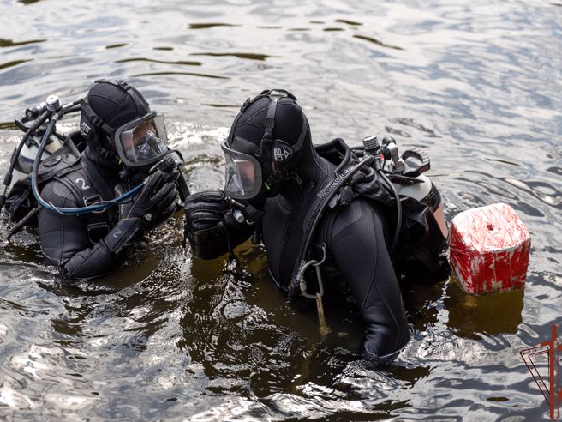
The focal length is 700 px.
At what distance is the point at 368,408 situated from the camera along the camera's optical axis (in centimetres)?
364

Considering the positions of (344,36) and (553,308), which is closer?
(553,308)

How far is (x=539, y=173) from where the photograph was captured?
19.4 feet

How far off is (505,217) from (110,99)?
2553mm

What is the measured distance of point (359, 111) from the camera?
6.95 meters

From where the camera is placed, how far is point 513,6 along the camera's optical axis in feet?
30.7

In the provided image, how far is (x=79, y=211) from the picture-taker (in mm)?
4401

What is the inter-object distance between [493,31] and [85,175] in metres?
5.98

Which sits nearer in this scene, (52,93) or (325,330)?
(325,330)

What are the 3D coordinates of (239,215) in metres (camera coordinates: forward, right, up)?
(4.07, -0.24, -0.03)

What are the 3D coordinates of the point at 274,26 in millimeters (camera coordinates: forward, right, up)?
(8987, -83, 2377)

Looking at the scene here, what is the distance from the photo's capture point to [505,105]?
7.06m

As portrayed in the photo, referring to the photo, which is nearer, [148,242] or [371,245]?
[371,245]

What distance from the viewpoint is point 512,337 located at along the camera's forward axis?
4.12 metres

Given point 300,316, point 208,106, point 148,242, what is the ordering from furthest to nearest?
1. point 208,106
2. point 148,242
3. point 300,316

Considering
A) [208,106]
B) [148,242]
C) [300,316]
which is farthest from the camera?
[208,106]

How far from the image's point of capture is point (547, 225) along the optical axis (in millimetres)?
5183

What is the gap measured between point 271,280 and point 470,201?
1.85 metres

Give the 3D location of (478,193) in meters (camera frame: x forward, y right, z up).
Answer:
(5.56, 1.57, 0.14)

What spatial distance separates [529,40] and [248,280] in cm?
547

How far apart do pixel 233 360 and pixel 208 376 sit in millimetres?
173

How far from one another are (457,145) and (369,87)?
1.45m

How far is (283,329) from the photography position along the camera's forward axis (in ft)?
13.7
